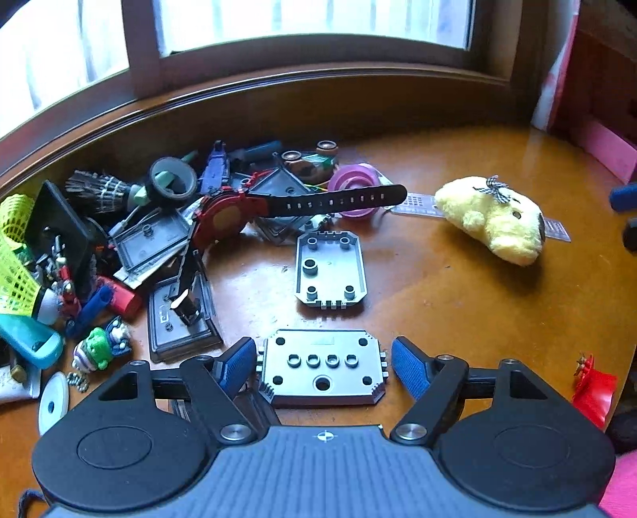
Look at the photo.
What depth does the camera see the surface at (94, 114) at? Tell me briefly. Close to 26.7 centimeters.
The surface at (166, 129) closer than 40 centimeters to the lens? yes
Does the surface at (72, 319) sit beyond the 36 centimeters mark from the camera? no
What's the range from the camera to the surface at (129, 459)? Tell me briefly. About 4.0 centimeters from the camera.
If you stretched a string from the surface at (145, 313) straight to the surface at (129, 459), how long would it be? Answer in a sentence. They're about 15.8 centimeters apart.
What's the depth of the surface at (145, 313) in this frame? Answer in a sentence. Its depth is about 17.4 centimeters.
